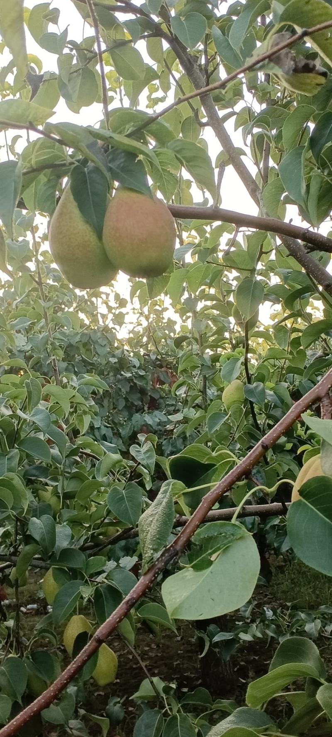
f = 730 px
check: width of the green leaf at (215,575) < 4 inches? yes
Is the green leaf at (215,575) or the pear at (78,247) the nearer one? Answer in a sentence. The green leaf is the nearer one.
